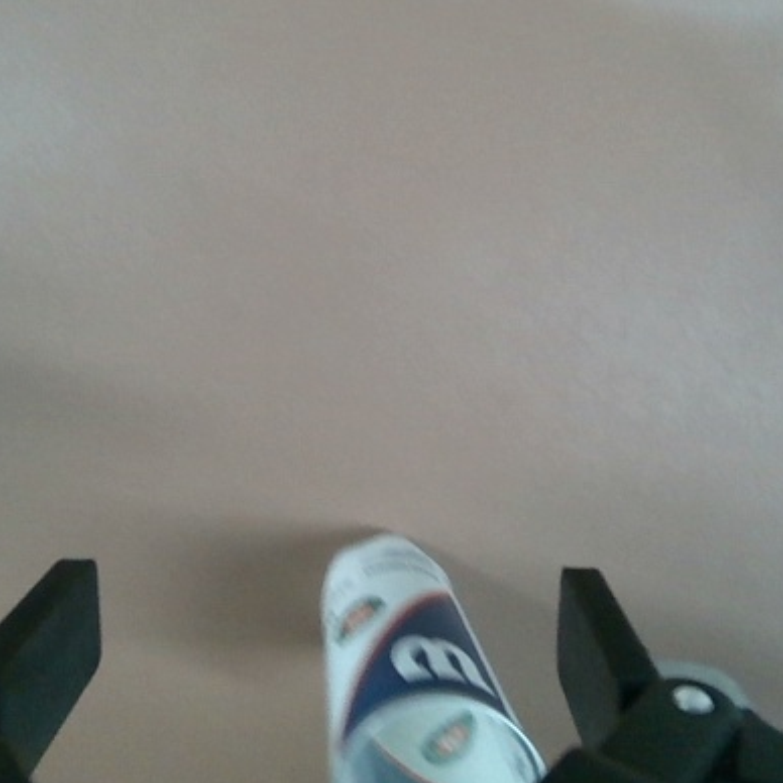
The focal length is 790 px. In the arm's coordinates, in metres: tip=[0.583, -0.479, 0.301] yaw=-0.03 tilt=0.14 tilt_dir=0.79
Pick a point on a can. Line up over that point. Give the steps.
Can: at (420, 715)
Going straight down, the gripper lands at: (316, 427)
Gap right in the picture: about 0.035 m
Gap up in the picture: about -0.085 m
Picture right, in the arm's axes = (cos(yaw), sin(yaw)) = (cos(-0.03), sin(-0.03)) = (1.000, -0.030)
Picture up, in the arm's axes = (-sin(yaw), cos(yaw)) = (0.030, 1.000)
Move = gap right * picture right + gap up * picture up = 0.035 * (1.000, -0.030) + (-0.085) * (0.030, 1.000) = (0.032, -0.086) m
Goal = tip + move = (0.583, -0.479) + (0.032, -0.086) = (0.615, -0.565) m
Length of the move = sqrt(0.032^2 + (-0.086)^2) = 0.092 m
Lined up already (within 0.02 m)? 0.092 >= 0.02, so no
